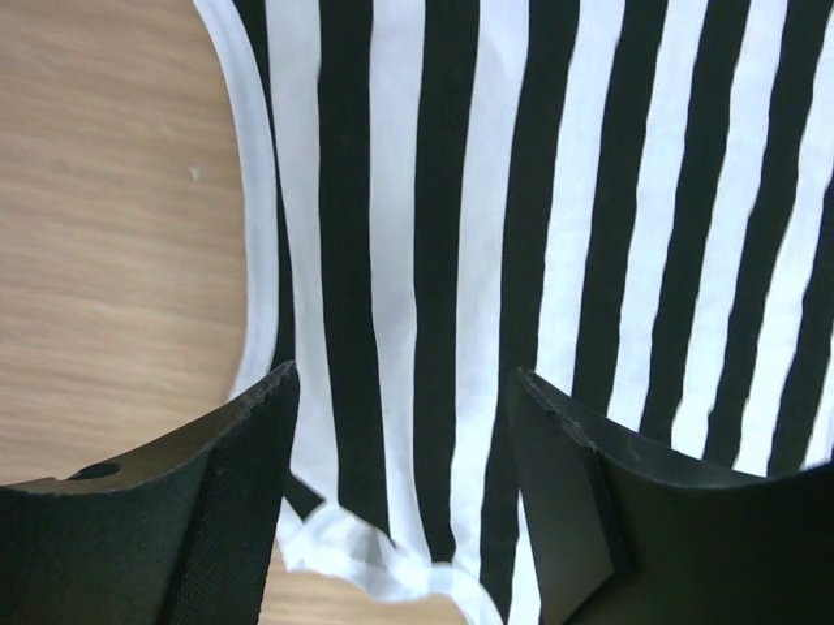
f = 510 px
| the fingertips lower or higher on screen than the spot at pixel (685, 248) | Lower |
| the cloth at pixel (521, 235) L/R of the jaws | Right |
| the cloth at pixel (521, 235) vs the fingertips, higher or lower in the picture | Higher |
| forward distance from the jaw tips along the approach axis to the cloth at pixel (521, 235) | 7.9 cm |
